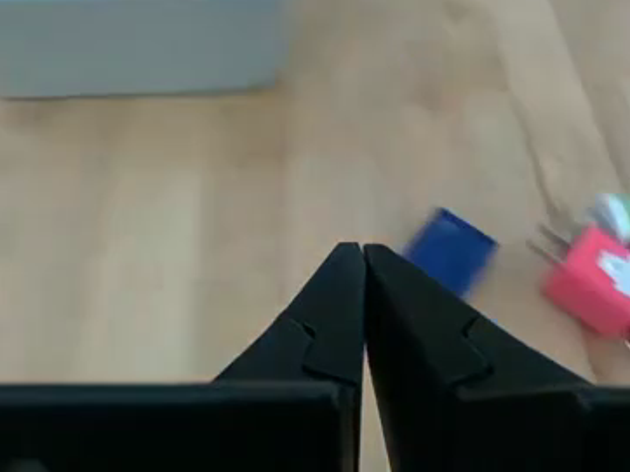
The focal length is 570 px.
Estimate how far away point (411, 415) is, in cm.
7.3
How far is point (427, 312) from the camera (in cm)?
7.5
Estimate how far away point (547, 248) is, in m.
0.294
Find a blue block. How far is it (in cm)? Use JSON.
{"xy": [451, 249], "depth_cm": 27.4}
